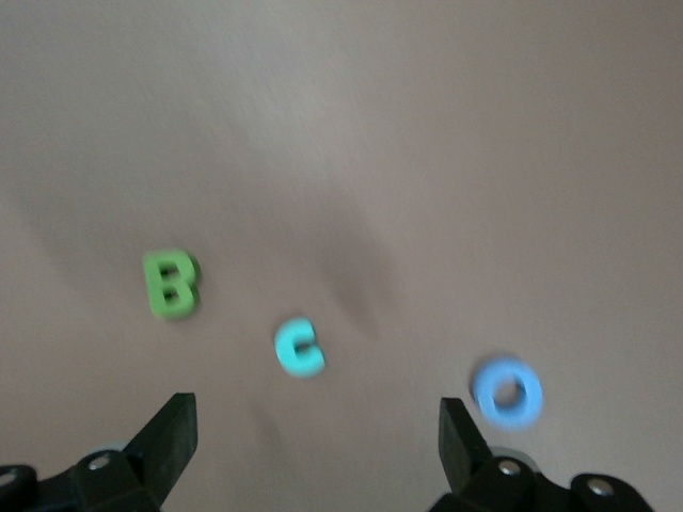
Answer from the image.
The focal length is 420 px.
Query: Estimate, in the real 3D scene, the distance from the spot at 54,402 to the spot at 539,107.
1. 22in 2. 12in 3. 6in
Result: 2. 12in
Query: Estimate, in the real 3D scene, the distance from the spot at 159,354 to the spot at 212,64.
1. 9in 2. 6in
Result: 2. 6in
Query: Estimate, in the real 3D scene, the distance from the spot at 451,213 to the spot at 410,454.
1. 22in 2. 2in 3. 5in 4. 10in
Result: 3. 5in
Query: Tell me the distance between the camera and the spot at 410,454.
1. 9in 2. 5in 3. 3in
Result: 1. 9in
Query: Report the depth value at the spot at 539,107.
1. 2in 2. 8in 3. 1in 4. 5in
Result: 2. 8in
Query: What's the depth of the spot at 212,64 in this frame?
1. 16in 2. 8in 3. 4in
Result: 2. 8in
Query: Give me the depth of the spot at 451,213.
1. 18in 2. 2in 3. 4in 4. 8in
Result: 4. 8in
